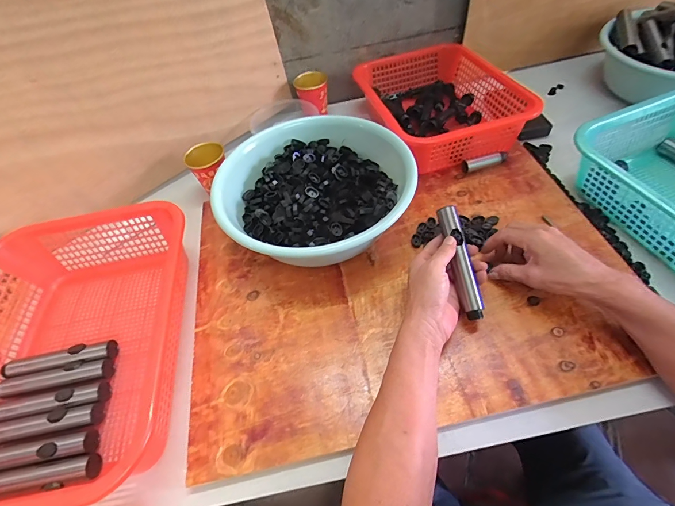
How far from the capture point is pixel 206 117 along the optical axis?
2.267 feet

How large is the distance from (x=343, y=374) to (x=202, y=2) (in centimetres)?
64.7

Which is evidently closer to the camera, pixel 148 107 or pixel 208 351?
pixel 208 351

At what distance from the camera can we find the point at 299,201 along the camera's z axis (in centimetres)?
54.6

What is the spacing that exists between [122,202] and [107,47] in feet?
0.882

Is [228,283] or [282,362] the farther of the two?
[228,283]

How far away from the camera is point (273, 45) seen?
706 millimetres

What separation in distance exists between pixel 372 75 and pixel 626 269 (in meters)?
0.592

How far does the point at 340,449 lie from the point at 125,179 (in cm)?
60.6

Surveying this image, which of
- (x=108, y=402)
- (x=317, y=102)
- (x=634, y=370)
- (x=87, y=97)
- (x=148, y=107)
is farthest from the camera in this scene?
(x=317, y=102)

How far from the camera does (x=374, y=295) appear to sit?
50.2cm

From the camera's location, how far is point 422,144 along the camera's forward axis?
0.559 meters

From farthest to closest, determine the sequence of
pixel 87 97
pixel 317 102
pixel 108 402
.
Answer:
pixel 317 102 → pixel 87 97 → pixel 108 402

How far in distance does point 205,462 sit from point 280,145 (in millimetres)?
487

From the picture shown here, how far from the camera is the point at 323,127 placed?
2.007 ft

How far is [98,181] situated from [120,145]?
7.9 centimetres

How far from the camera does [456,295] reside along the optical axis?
1.504ft

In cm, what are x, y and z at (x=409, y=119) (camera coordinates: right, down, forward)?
(14.3, -26.8, 70.2)

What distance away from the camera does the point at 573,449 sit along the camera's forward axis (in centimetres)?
53.4

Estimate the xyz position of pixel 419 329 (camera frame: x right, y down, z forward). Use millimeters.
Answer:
(94, 87, 403)

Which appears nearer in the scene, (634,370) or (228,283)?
(634,370)

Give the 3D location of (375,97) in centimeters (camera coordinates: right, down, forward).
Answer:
(7.2, -29.1, 65.7)

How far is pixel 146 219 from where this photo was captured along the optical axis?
55.1 cm
